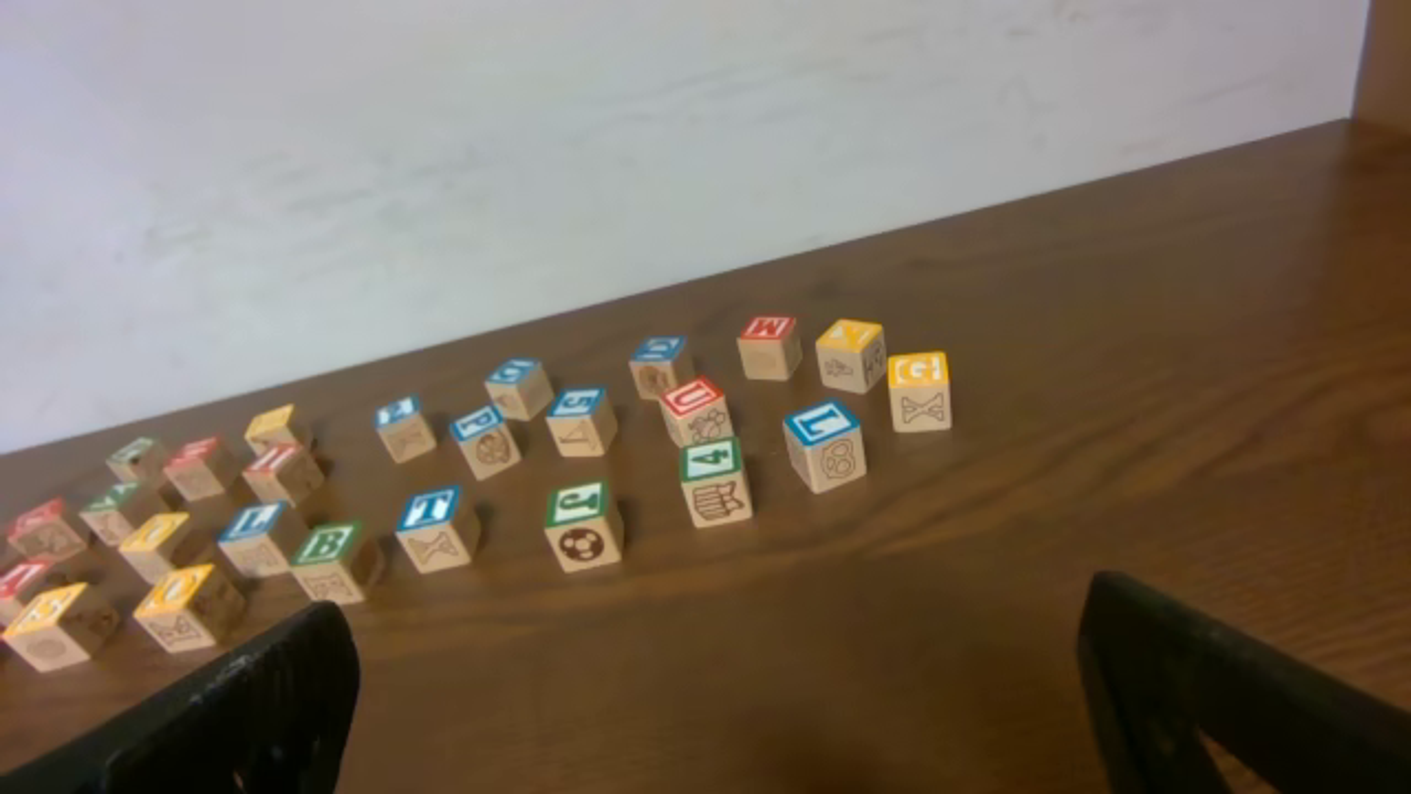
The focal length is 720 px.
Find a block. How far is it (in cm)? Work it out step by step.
Position in the image: (821, 428)
Endpoints: (811, 406), (840, 484)
Apparent size = √((840 - 811)² + (484 - 406)²) = 83 px
Real size ≈ 4.2 cm
Depth = focal length × real size / apparent size = 720 × 4.2 / 83 = 36.4 cm
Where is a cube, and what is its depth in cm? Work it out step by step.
Position in the image: (585, 521)
Endpoints: (575, 488), (592, 568)
Apparent size = √((592 - 575)² + (568 - 488)²) = 82 px
Real size ≈ 4.0 cm
Depth = focal length × real size / apparent size = 720 × 4.0 / 82 = 35.1 cm
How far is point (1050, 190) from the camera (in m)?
0.58
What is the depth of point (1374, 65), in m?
0.53
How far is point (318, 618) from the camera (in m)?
0.09
